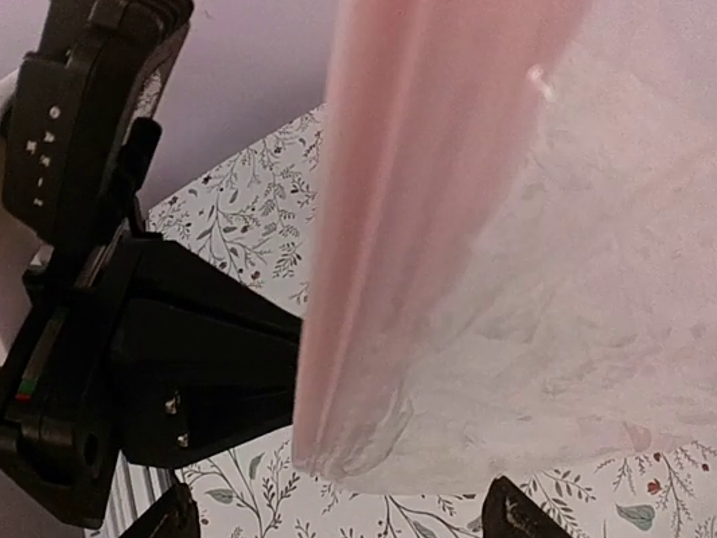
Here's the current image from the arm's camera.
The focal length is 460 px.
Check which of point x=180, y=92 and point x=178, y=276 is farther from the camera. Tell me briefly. Of point x=180, y=92 and point x=178, y=276, the more remote from the camera is point x=180, y=92.
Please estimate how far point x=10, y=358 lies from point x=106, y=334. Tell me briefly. The distance from point x=10, y=358 to point x=106, y=334 is 2.8cm.
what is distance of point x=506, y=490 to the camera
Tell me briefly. Measured from the camera, point x=506, y=490 is 8.4cm away.
